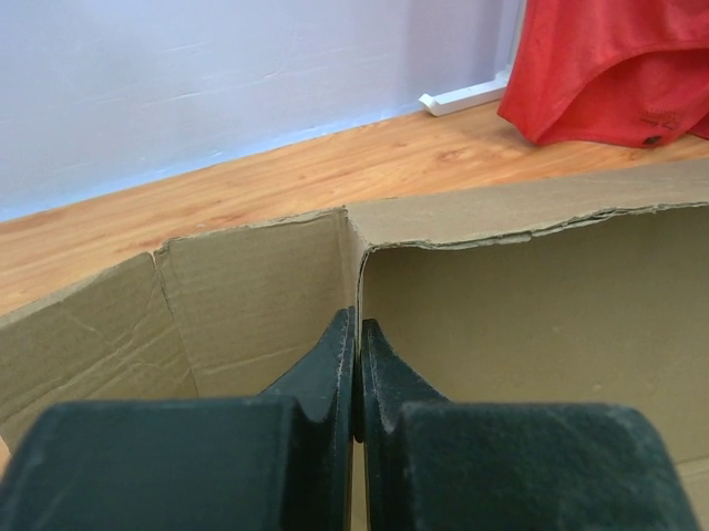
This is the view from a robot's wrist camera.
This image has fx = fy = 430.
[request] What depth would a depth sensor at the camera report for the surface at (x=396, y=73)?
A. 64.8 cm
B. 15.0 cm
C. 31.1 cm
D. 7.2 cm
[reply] A
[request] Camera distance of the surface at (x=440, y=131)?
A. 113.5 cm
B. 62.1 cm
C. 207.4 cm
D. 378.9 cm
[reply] B
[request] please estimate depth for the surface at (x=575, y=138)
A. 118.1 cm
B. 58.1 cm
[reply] B
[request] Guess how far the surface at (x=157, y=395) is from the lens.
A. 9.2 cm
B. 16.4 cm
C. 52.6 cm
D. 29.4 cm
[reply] B
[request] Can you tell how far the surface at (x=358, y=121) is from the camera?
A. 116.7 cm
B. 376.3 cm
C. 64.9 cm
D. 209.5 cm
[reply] C
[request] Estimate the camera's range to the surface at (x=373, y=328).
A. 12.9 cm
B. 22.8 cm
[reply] A
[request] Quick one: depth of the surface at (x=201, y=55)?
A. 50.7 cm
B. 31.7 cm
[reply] A
